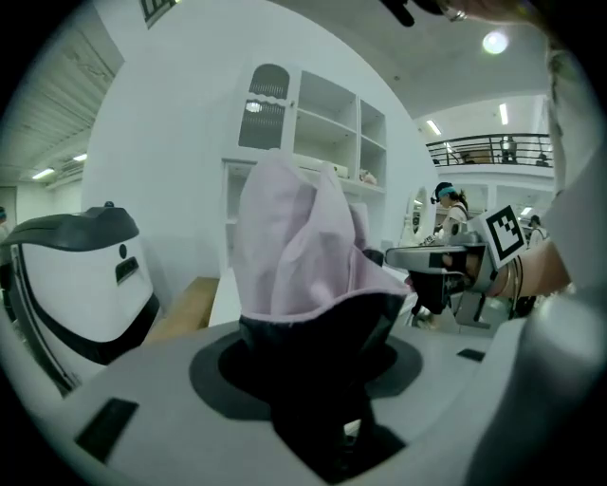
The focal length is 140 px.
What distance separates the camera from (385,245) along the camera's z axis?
1.290 metres

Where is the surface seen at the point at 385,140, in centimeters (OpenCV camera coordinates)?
(57.6, -73.2, 80.0)

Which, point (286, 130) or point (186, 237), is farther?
point (186, 237)

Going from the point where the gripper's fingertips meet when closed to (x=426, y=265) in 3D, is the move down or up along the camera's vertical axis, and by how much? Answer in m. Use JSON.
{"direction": "up", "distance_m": 0.027}

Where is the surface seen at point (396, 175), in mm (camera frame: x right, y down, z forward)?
(925, -682, 1201)

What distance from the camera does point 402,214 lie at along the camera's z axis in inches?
54.17

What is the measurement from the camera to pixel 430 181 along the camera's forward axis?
1594 mm

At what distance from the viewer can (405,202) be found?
136.3 centimetres

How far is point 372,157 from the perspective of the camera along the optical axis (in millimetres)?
903

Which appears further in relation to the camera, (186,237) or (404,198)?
(404,198)

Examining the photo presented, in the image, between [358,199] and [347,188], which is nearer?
[347,188]

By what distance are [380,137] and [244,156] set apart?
0.955m

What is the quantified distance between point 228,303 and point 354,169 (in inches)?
34.93

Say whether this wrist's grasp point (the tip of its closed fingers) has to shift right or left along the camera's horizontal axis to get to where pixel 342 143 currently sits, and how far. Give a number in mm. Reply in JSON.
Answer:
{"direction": "right", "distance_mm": 243}

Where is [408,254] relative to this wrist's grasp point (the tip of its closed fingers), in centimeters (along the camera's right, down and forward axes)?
(12.7, -3.9, 5.1)

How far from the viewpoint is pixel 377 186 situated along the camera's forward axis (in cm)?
82.8

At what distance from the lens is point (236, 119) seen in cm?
45.0

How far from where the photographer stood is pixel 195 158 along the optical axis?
0.603 meters

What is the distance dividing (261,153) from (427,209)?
2.112 m

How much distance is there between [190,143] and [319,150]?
783mm

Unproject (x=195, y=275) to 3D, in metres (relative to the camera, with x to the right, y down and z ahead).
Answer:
(-0.652, 0.194, 0.735)

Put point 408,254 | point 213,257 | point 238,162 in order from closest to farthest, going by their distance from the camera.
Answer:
point 408,254 → point 238,162 → point 213,257

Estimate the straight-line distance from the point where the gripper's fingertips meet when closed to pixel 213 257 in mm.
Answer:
846

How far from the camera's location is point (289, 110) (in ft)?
1.708

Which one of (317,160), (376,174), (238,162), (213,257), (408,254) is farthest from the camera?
(376,174)

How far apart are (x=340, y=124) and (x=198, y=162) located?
2.633ft

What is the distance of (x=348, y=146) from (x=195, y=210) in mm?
967
